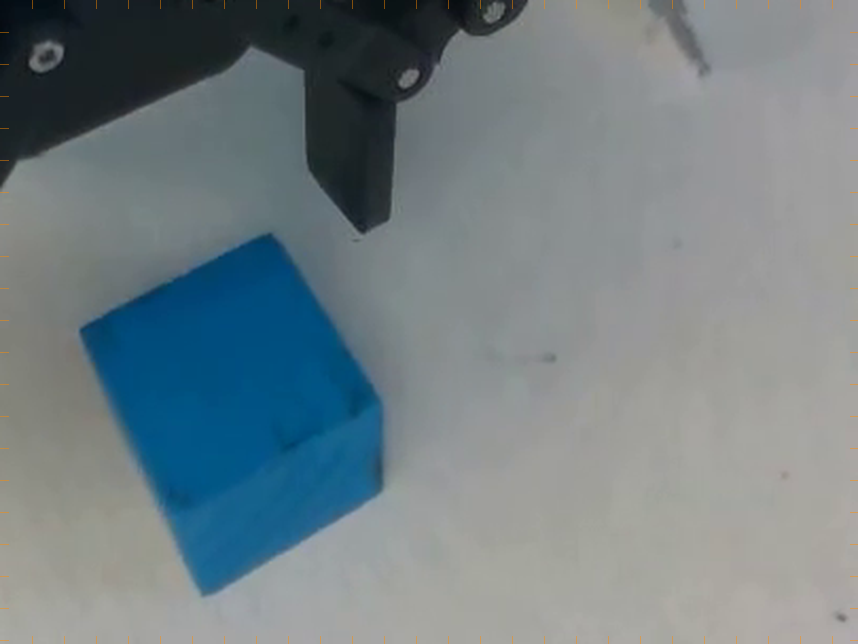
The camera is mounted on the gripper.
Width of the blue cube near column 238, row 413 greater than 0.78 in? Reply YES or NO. YES.
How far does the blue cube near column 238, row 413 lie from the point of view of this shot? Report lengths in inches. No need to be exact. About 10 in.
